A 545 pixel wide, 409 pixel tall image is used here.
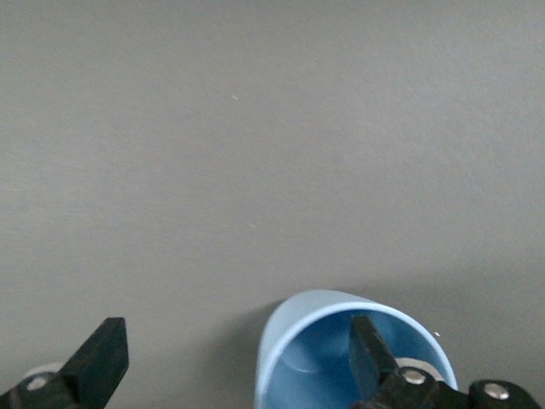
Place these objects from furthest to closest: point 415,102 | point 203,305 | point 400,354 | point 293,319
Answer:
point 415,102, point 203,305, point 400,354, point 293,319

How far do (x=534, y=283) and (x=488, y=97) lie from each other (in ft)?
0.439

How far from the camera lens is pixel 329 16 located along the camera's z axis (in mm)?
269

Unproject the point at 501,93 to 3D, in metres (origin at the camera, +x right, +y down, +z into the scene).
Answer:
(0.165, -0.080, 0.275)

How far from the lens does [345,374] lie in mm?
247

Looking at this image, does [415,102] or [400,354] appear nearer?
[400,354]

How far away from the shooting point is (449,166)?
26.8 centimetres

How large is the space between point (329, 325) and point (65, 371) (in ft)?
0.565

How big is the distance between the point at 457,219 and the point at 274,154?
0.440 feet

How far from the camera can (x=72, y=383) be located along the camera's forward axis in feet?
0.366

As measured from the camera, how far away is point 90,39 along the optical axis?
0.834ft

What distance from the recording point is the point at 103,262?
0.245 metres

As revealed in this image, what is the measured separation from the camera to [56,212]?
0.244 meters

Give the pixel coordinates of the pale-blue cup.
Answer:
(312, 365)

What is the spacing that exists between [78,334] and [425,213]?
0.796 ft

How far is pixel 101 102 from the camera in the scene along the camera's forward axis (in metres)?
0.252

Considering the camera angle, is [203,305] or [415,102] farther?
[415,102]

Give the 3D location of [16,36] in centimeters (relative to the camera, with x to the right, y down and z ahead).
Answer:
(-17.4, -11.4, 25.0)
